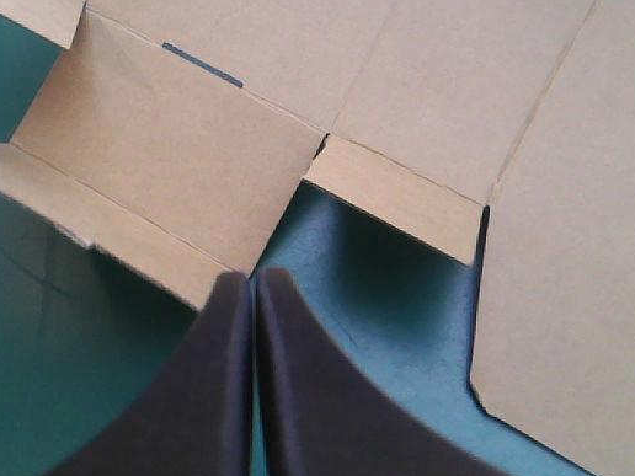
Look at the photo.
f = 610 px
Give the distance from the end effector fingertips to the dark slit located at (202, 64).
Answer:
11.1 inches
